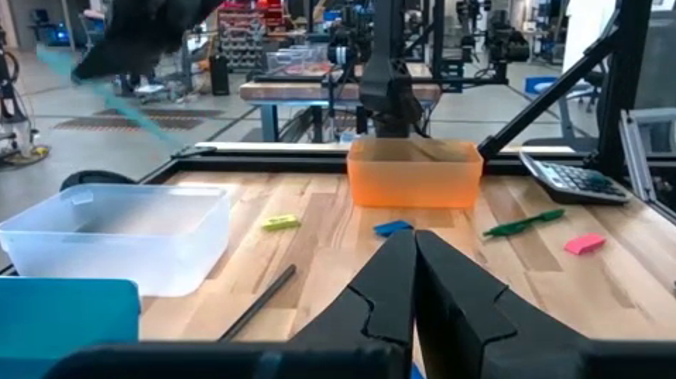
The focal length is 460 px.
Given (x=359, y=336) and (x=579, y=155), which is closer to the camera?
(x=359, y=336)

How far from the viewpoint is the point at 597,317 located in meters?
0.388

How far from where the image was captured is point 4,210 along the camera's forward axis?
285.3cm

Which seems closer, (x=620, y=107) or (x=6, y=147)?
(x=620, y=107)

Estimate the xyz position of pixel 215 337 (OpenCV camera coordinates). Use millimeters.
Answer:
(-100, 122, 391)

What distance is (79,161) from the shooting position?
3.676 m

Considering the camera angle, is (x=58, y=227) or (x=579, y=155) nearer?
(x=58, y=227)

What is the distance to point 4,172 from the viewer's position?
3.480 metres

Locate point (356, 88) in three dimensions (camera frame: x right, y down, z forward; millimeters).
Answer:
(74, -396, 1769)

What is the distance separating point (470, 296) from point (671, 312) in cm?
43.4

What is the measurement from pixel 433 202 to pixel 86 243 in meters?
0.405

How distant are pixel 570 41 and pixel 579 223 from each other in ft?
13.526

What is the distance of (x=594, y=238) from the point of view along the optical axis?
51.4 centimetres

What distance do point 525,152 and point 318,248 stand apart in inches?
17.94

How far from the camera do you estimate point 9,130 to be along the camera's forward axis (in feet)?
12.527

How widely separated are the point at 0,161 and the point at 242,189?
387.5 centimetres

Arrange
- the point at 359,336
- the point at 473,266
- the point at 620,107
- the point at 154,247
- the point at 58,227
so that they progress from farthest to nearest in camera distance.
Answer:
the point at 620,107, the point at 58,227, the point at 154,247, the point at 473,266, the point at 359,336

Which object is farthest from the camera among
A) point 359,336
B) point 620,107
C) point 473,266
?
point 620,107

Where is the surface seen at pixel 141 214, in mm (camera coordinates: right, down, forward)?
(-229, 29, 559)

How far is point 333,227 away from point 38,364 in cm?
31.8

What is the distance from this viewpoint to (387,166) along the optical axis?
61.0cm

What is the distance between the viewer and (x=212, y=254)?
1.623 feet

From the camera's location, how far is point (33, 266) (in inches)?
17.66
